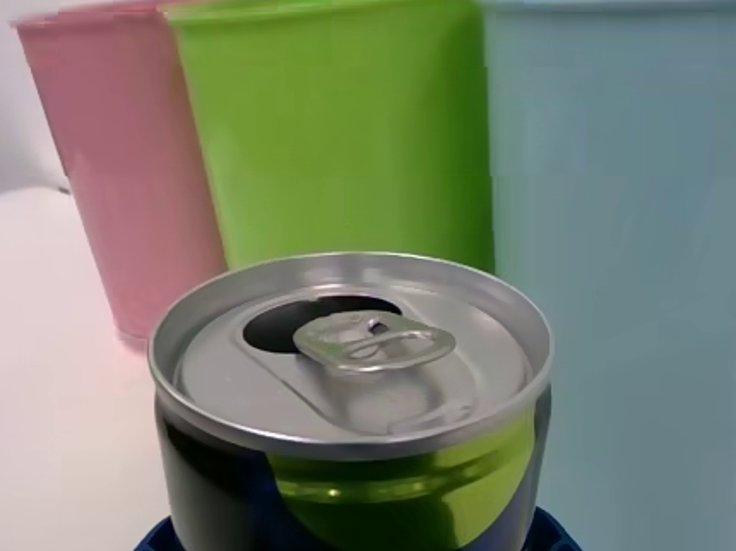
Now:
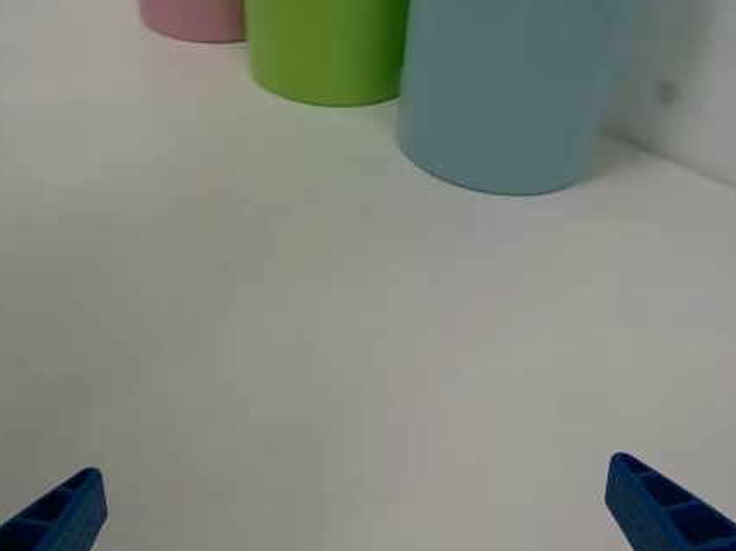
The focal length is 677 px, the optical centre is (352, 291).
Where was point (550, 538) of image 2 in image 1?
out of view
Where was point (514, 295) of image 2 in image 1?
out of view
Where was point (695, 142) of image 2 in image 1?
out of view
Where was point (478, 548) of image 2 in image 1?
out of view
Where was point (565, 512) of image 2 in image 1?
out of view
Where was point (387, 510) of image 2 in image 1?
out of view
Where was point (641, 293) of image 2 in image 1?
out of view
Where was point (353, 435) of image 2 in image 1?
out of view
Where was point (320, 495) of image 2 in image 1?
out of view
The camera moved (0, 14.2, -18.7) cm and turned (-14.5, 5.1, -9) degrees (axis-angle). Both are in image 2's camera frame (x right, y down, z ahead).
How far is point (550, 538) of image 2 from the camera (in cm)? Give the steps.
In image 1: out of view, so can't triangulate
Depth ≈ 28.2 cm
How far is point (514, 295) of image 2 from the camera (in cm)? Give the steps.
In image 1: out of view, so can't triangulate
Depth ≈ 39.8 cm
